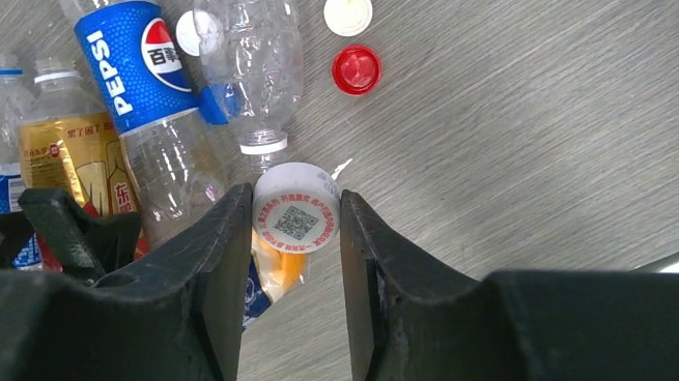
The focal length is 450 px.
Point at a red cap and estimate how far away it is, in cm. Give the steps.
Pixel: (355, 65)
Edge pixels: (356, 46), (356, 95)
Apparent span = 95 − 46 = 49 px
Physical span ≈ 3.2 cm
Distance from the camera = focal length × physical span ÷ apparent span = 450 × 3.2 ÷ 49 = 29.4 cm
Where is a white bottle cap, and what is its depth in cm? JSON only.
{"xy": [296, 197], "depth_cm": 13.3}
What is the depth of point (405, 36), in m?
0.289
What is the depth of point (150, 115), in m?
0.283
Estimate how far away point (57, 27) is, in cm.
35.3
